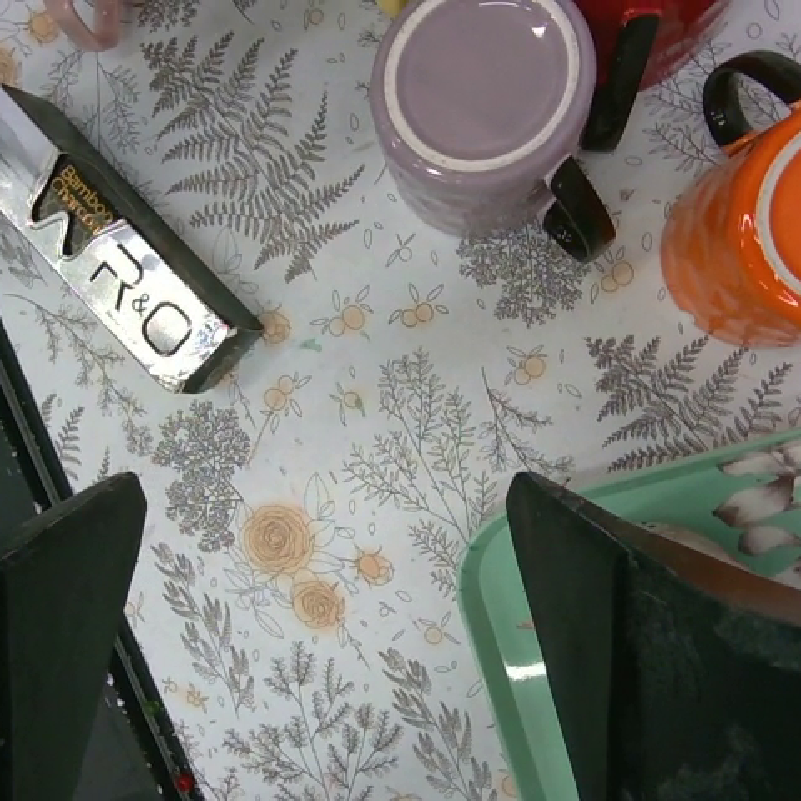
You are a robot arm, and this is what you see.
Of the two candidates, the red mug @ (643, 37) and the orange mug @ (758, 249), the one nearest the TCP is the orange mug.
The gripper's remaining advance to be level with the lilac mug @ (483, 84) is 0.165 metres.
Laterally, the lilac mug @ (483, 84) lies away from the gripper tips by 0.060 metres to the right.
